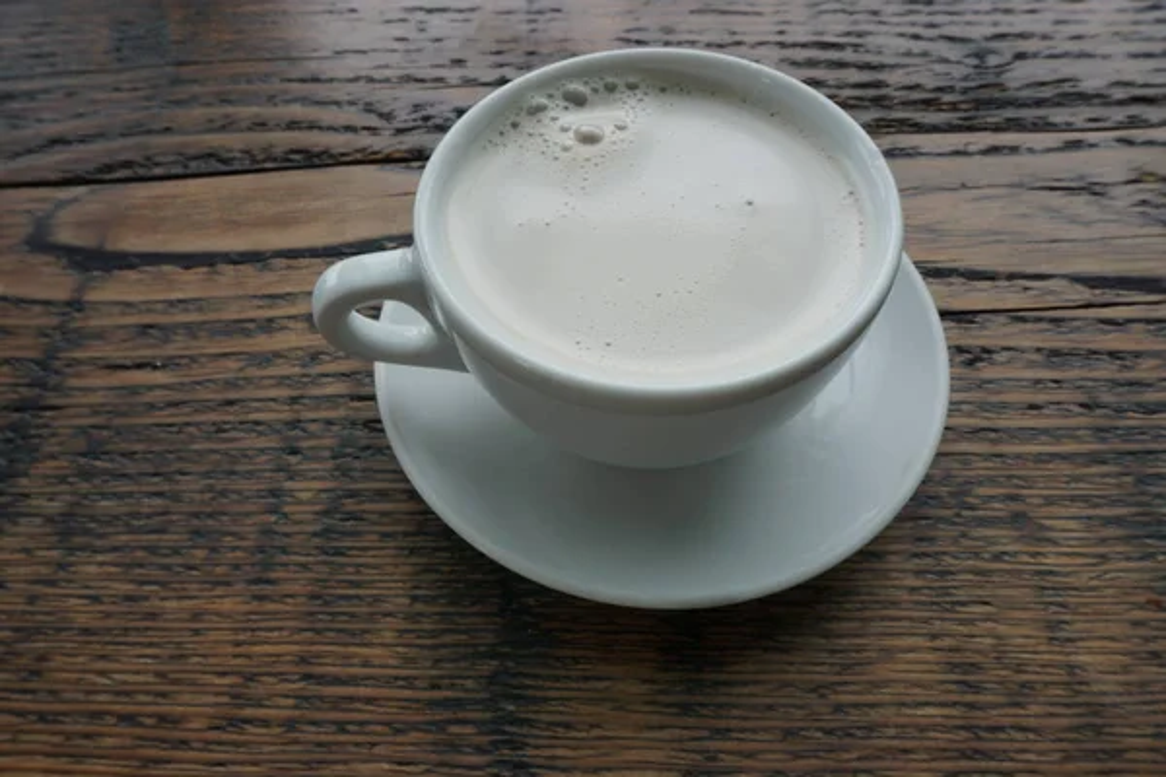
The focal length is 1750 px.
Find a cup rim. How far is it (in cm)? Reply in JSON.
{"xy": [655, 391], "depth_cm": 36.6}
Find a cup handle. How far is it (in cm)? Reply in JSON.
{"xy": [377, 290], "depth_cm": 39.9}
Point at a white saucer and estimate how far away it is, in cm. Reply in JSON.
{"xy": [688, 506], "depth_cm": 41.2}
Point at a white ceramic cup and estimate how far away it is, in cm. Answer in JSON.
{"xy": [558, 387], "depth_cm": 37.2}
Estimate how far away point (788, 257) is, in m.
0.402
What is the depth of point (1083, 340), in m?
0.452
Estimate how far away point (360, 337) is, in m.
0.412
